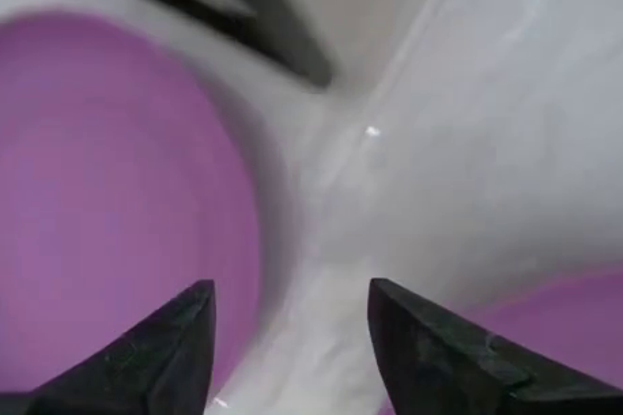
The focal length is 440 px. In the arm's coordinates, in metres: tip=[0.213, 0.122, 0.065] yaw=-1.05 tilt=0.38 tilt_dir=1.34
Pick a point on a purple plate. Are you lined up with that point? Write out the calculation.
Purple plate: pixel (71, 192)
Spot straight below the gripper: (338, 250)
Gap right in the image ≈ -0.132 m
Gap up in the image ≈ 0.024 m
Image right, in the arm's axes = (cos(yaw), sin(yaw)) = (cos(-1.05), sin(-1.05)) = (0.498, -0.867)
Image up, in the arm's axes = (-sin(yaw), cos(yaw)) = (0.867, 0.498)
Move = gap right × image right + gap up × image up = -0.132 × (0.498, -0.867) + 0.024 × (0.867, 0.498) = (-0.045, 0.126) m
Goal = tip + move = (0.213, 0.122) + (-0.045, 0.126) = (0.168, 0.248) m
Distance to move = √((-0.045)² + 0.126²) = 0.134 m
Lined up (within 0.02 m)? 0.134 ≥ 0.02, so no
